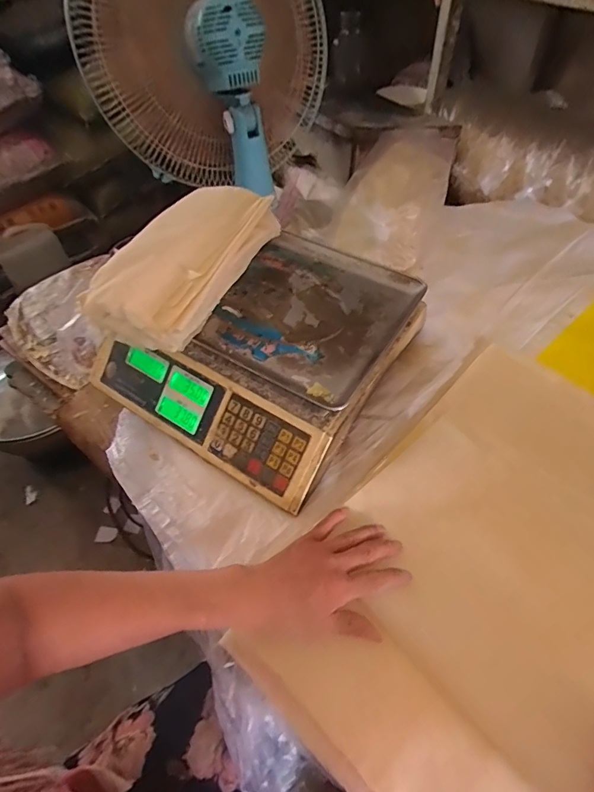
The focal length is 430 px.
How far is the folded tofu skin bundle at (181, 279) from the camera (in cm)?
50.8
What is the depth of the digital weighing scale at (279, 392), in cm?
55.3
